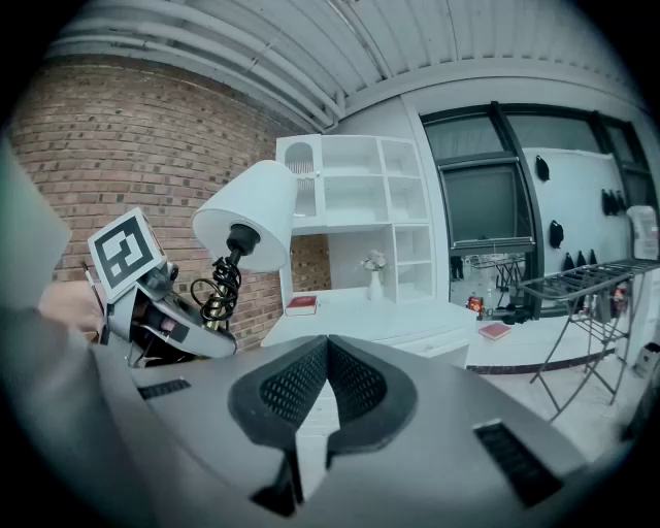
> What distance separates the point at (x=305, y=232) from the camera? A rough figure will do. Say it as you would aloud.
one hundred four centimetres
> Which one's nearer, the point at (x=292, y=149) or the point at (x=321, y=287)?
the point at (x=292, y=149)
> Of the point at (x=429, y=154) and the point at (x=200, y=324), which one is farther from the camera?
the point at (x=429, y=154)
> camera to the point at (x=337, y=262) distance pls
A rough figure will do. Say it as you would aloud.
one hundred sixty-five centimetres
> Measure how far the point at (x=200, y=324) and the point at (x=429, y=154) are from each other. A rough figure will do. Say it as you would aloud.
one hundred sixty-one centimetres
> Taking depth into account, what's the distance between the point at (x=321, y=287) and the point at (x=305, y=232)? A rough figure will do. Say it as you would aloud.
seventy centimetres
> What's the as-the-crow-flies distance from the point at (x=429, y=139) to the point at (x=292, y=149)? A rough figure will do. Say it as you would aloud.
one hundred fifty-two centimetres
